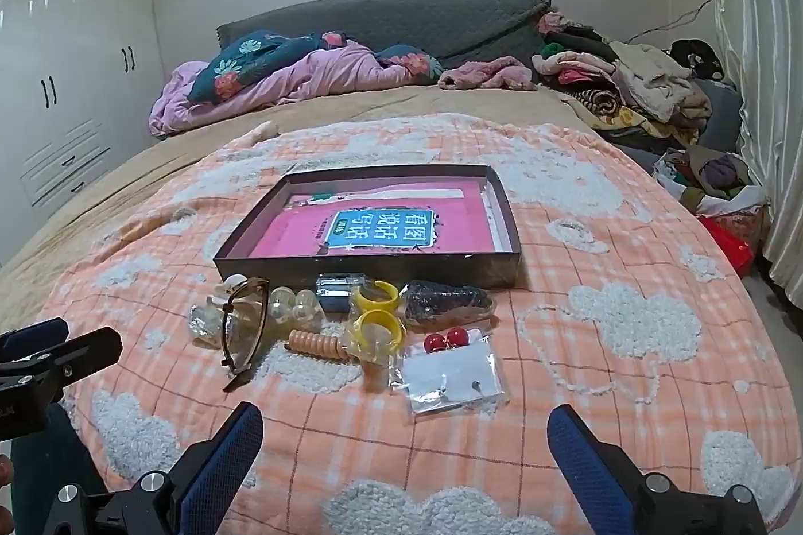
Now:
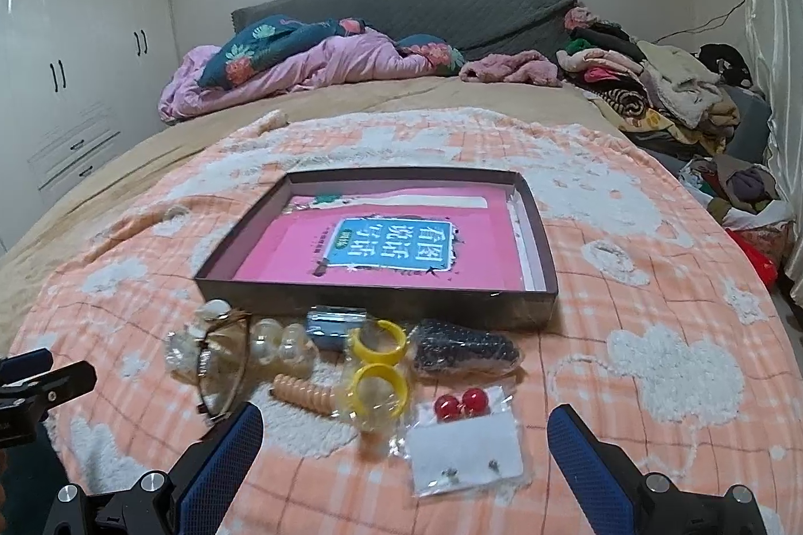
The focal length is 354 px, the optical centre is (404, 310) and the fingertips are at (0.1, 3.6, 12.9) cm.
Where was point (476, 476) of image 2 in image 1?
[462, 395]
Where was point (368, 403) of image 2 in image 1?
[370, 340]
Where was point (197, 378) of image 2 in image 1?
[221, 338]
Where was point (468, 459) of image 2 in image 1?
[454, 381]
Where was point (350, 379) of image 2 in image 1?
[354, 324]
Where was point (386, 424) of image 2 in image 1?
[385, 358]
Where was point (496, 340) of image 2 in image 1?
[472, 291]
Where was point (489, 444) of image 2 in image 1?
[471, 369]
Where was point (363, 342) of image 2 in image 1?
[364, 295]
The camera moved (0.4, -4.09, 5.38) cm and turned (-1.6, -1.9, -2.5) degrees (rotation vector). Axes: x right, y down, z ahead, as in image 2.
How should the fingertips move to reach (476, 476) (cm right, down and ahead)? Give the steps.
Same point in image 1: (462, 395)
Lens distortion: too large to triangulate
Depth by eye ≈ 18.3 cm
Right of the camera ≈ 4.1 cm
Down from the camera ≈ 9.5 cm
Offset = (right, down, depth) − fingertips = (4.1, 9.5, 18.3) − (0.1, 3.6, 12.9) = (4.0, 5.9, 5.4) cm
Between the fingers? no
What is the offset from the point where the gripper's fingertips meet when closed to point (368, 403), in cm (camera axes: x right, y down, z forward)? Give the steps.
Same point in image 1: (370, 340)
Lens distortion: small
With the camera's turn undone = (370, 340) rotated by (1.6, 1.9, 2.5) degrees = (381, 329)
Shift in y = 329 − 403 = -74 px
Pixels from centre = 329 − 310 = 19 px
Depth = (focal length × move down − pixels from centre × move ahead) / shift = (354 × (-4.09) − 19 × 5.38) / (-74) = (-1447.86 − 102.22) / (-74) = -1550.08 / (-74) = 20.9 cm
Right of the camera ≈ -2.2 cm
Down from the camera ≈ 5.7 cm
Offset = (right, down, depth) − fingertips = (-2.2, 5.7, 20.9) − (0.1, 3.6, 12.9) = (-2.3, 2.1, 8.0) cm
Between the fingers? no
